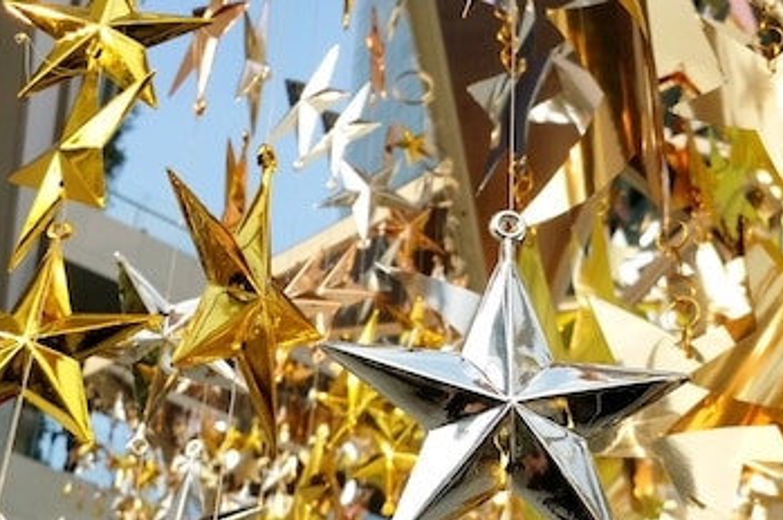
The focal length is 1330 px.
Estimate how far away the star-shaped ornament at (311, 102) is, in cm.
145.0
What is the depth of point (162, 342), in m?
1.197
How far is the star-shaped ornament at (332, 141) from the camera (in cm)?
150.8
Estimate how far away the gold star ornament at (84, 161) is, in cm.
100.4
